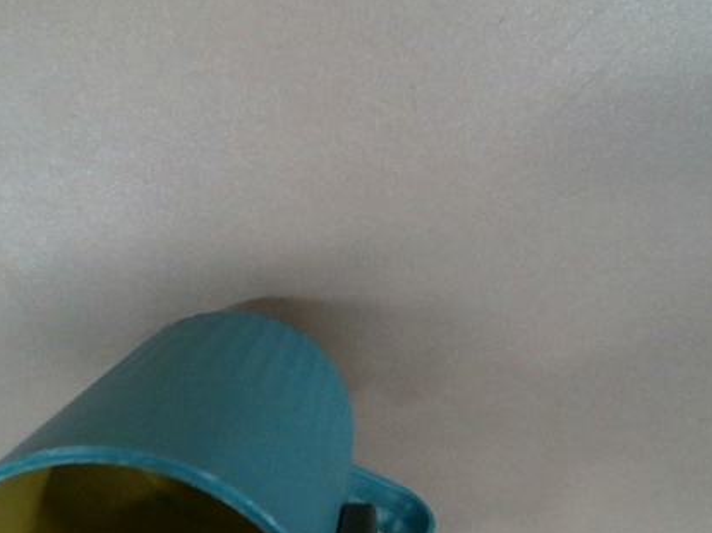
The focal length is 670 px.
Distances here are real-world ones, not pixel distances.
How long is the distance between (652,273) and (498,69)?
0.268 feet

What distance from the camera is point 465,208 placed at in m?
0.21

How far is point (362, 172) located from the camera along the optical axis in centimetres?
21.0

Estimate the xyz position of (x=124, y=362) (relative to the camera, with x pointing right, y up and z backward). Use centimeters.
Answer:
(-5.8, -2.4, -16.6)

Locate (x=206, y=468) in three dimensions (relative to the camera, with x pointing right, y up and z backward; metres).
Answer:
(-0.027, -0.036, -0.118)

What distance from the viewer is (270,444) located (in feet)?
0.45

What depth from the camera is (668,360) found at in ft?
0.70

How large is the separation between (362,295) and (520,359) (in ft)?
0.19

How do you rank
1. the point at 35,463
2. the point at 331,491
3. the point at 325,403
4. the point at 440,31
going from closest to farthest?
the point at 35,463 → the point at 331,491 → the point at 325,403 → the point at 440,31

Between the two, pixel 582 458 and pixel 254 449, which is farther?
pixel 582 458

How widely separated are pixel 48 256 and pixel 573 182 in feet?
0.56

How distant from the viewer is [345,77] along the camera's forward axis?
0.20 metres

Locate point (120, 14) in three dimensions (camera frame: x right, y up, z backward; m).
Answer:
(-0.071, 0.076, -0.207)

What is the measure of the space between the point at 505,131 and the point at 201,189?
0.10 m

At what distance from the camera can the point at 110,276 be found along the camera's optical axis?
222mm

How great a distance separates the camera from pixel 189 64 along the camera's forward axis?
0.21 meters

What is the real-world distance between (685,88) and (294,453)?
159 mm

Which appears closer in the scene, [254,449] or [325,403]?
[254,449]

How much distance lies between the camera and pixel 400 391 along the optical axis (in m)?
0.22

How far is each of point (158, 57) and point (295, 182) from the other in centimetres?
5.6

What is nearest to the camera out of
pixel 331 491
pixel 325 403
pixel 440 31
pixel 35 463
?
pixel 35 463

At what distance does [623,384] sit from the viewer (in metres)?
0.22

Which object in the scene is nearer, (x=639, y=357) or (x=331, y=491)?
(x=331, y=491)
